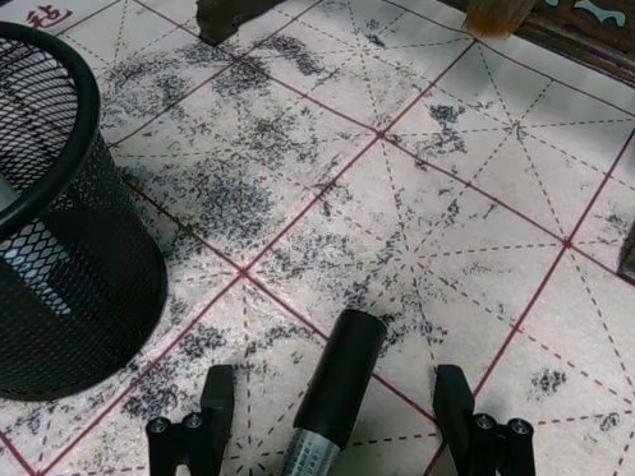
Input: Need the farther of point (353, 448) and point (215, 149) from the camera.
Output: Point (215, 149)
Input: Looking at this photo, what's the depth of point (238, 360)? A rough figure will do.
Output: 7in
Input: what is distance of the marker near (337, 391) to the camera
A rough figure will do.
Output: 7in
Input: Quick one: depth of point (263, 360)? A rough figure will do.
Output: 8in
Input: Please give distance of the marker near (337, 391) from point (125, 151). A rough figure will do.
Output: 6in
